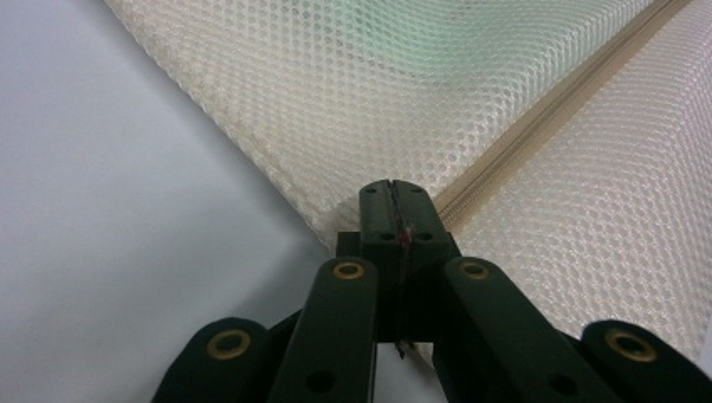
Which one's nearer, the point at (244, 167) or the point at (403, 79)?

the point at (244, 167)

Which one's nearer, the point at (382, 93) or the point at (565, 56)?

the point at (382, 93)

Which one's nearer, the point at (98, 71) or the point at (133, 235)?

the point at (133, 235)

